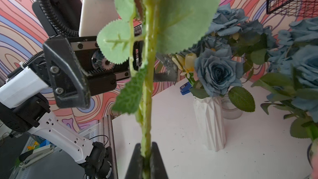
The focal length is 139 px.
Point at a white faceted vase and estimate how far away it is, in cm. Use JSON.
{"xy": [211, 119], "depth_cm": 41.3}
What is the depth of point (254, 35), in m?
0.264
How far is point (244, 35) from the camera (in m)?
0.275
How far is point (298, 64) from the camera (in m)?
0.189
